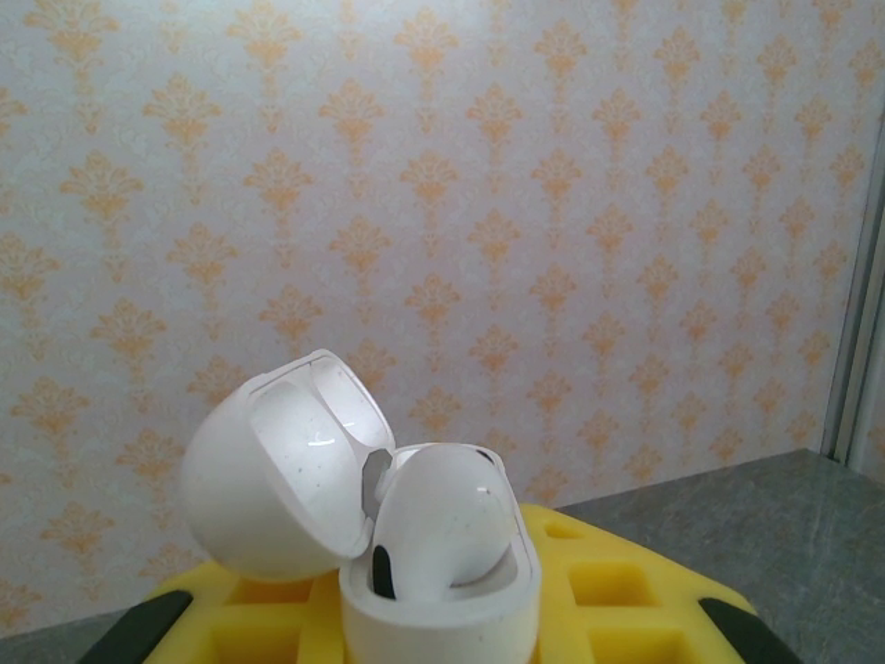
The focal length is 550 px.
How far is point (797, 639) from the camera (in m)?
0.486
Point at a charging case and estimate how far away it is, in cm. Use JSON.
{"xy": [274, 459], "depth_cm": 5.6}
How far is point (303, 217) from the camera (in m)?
0.508
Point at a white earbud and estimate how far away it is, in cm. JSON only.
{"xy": [447, 515], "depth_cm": 5.9}
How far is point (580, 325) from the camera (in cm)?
63.6
